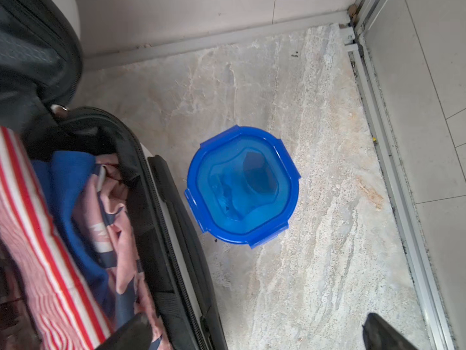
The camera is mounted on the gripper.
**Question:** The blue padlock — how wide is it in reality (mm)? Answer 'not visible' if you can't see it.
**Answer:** not visible

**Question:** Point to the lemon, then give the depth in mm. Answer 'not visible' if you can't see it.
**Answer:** not visible

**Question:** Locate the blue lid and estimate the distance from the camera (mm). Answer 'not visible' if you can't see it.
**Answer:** x=242, y=185, 191 mm

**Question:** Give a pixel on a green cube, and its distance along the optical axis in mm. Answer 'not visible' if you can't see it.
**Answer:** not visible

